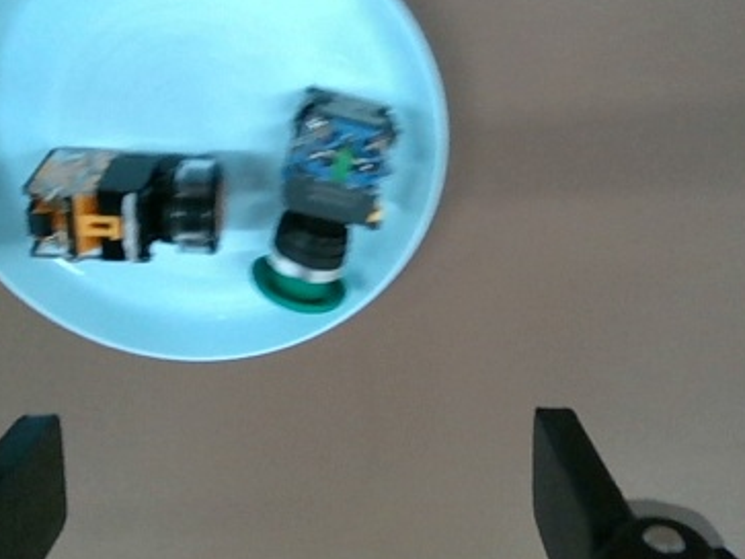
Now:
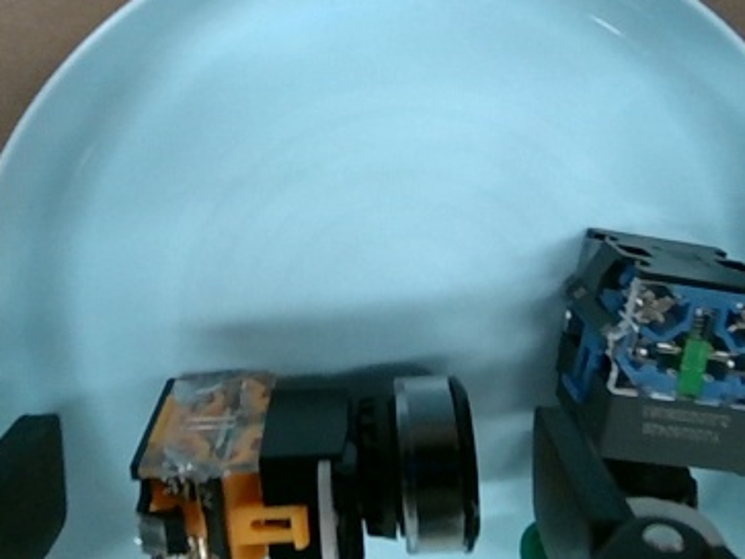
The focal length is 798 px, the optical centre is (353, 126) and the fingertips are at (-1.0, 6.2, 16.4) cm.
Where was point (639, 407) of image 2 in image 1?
[306, 185]
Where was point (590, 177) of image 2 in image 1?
[311, 55]
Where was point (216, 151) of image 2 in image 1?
[89, 13]
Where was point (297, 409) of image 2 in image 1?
[124, 167]
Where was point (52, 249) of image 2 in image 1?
out of view
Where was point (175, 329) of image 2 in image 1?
[58, 118]
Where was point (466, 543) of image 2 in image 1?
[210, 250]
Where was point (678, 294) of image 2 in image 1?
[336, 125]
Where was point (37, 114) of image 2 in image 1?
out of view
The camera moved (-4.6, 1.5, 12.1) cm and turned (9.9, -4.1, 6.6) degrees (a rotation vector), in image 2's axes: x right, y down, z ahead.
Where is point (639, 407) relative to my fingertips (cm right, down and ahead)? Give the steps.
In image 1: (306, 185)
Lens distortion: small
With the camera's turn undone = (306, 185) rotated by (-9.9, 4.1, -6.6) degrees = (378, 328)
Shift in x = 378 − 639 = -261 px
Pixels from centre = 378 − 353 = 25 px
Depth = (focal length × move right − pixels from centre × move ahead) / shift = (798 × (-4.6) − 25 × 12.1) / (-261) = (-3670.8 − 302.5) / (-261) = -3973.3 / (-261) = 15.2 cm
Right of the camera = (x − centre x) × depth / focal length = (639 − 353) × 15.2 / 798 = 5.4 cm
Down from the camera = (y − centre y) × depth / focal length = (407 − 126) × 15.2 / 798 = 5.4 cm
From the fingertips = (right, down, depth) − fingertips = (5.4, 5.4, 15.2) − (-1.0, 6.2, 16.4) = (6.4, -0.8, -1.2) cm
Between the fingers? no
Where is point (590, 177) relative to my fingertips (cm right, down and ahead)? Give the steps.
In image 1: (311, 55)
Lens distortion: small
With the camera's turn undone = (311, 55) rotated by (-9.9, 4.1, -6.6) degrees = (368, 195)
Shift in x = 368 − 590 = -222 px
Pixels from centre = 368 − 353 = 15 px
Depth = (focal length × move right − pixels from centre × move ahead) / shift = (798 × (-4.6) − 15 × 12.1) / (-222) = (-3670.8 − 181.5) / (-222) = -3852.3 / (-222) = 17.4 cm
Right of the camera = (x − centre x) × depth / focal length = (590 − 353) × 17.4 / 798 = 5.2 cm
Down from the camera = (y − centre y) × depth / focal length = (177 − 126) × 17.4 / 798 = 1.1 cm
From the fingertips = (right, down, depth) − fingertips = (5.2, 1.1, 17.4) − (-1.0, 6.2, 16.4) = (6.2, -5.1, 1.0) cm
Between the fingers? no
